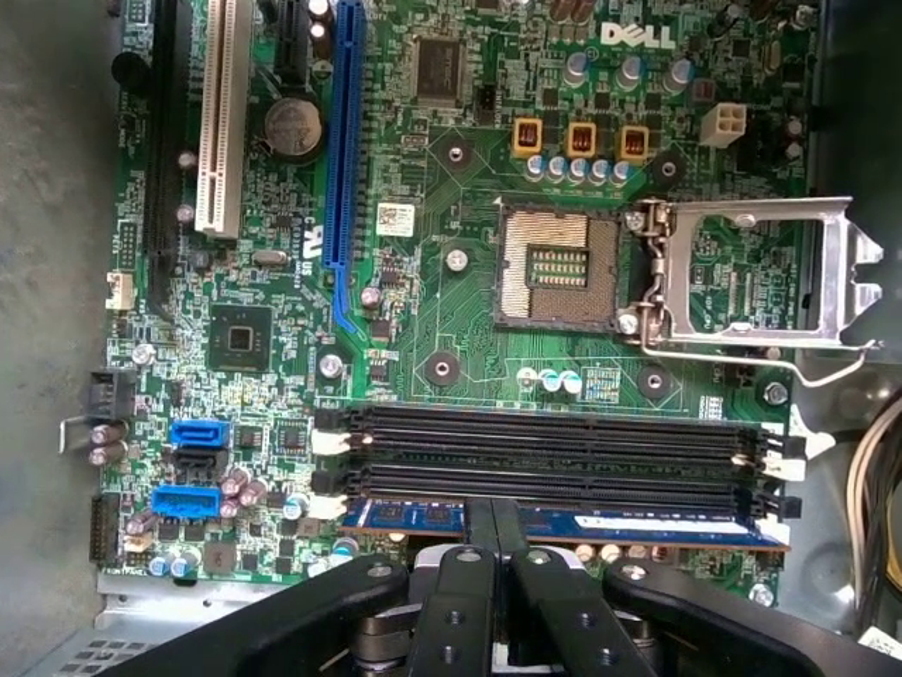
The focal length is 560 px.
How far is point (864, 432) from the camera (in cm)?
19.9
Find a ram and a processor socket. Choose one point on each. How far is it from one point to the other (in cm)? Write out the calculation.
Ram: pixel (634, 523), depth ≈ 17.8 cm
Processor socket: pixel (563, 270), depth ≈ 19.5 cm
Offset across the image ≈ 8.6 cm
Depth offset = 19.5 - 17.8 = 1.7 cm
Total distance = √(offset across the image² + depth offset²) = √(8.6² + 1.7²) = 8.8 cm
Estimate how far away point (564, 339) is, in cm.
19.7
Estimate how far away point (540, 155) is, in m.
0.19
